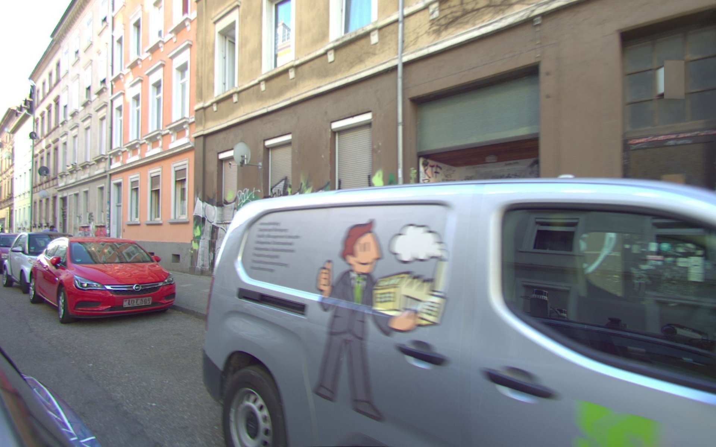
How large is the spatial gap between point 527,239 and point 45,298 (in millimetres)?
8748

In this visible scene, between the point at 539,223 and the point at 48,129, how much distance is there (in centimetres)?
3654

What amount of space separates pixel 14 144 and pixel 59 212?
2260cm

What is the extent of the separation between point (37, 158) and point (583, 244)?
40.2 m

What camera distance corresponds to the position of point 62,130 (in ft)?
82.2

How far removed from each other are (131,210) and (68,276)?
11.2 metres

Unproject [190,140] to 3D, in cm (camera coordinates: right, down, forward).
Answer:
(-548, -269, 1255)

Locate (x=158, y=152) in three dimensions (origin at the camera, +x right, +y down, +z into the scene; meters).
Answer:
(-7.29, -2.56, 13.98)

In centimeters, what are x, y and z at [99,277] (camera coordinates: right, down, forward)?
(-424, 91, 624)

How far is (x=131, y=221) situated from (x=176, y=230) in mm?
4750

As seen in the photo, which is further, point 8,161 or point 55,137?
point 8,161

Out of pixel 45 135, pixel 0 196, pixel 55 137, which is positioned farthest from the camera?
pixel 0 196

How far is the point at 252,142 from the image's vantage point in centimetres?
1005

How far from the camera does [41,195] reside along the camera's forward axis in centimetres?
2689

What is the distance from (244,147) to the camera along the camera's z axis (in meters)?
9.57

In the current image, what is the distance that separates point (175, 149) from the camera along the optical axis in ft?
42.2

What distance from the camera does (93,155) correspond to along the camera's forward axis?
2005 centimetres

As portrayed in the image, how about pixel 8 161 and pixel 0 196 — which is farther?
pixel 0 196

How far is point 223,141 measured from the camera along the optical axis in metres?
11.0

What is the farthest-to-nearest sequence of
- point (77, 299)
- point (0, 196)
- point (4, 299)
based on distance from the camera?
point (0, 196) > point (4, 299) > point (77, 299)

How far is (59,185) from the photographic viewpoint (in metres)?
25.3

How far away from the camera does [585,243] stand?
1274mm

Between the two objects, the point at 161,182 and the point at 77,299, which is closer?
the point at 77,299
